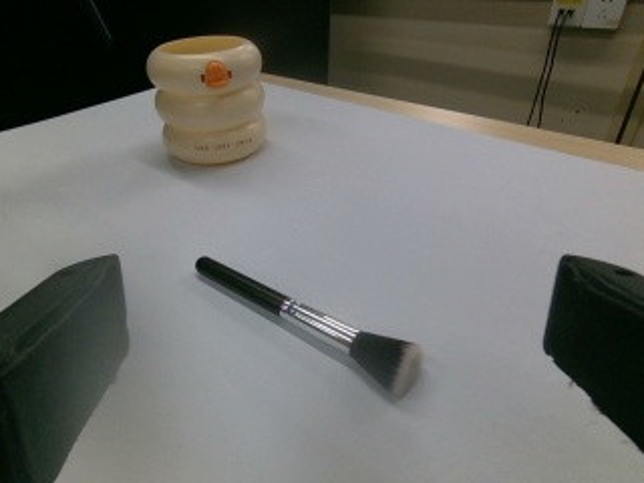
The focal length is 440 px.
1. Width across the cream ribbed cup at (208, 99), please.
roughly 10.0 cm
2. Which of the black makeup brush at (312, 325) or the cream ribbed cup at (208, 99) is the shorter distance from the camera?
the black makeup brush
